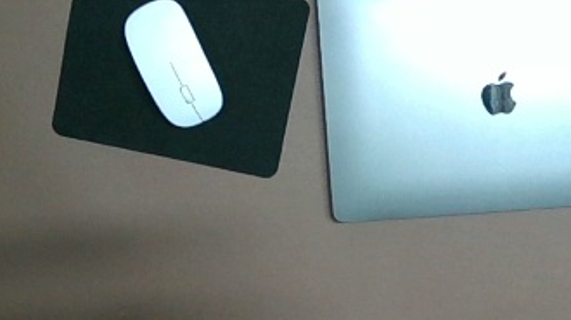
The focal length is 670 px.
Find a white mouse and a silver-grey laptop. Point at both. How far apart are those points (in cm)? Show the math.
White mouse: pixel (165, 47), depth ≈ 57.0 cm
Silver-grey laptop: pixel (506, 90), depth ≈ 58.6 cm
Offset in the image plane ≈ 29.6 cm
Depth offset = 58.6 − 57.0 = 1.6 cm
Total distance = √(offset in the image plane² + depth offset²) = √(29.6² + 1.6²) = 29.6 cm
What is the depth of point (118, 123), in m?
0.596
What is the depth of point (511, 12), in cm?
57.9
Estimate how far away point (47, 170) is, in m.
0.603
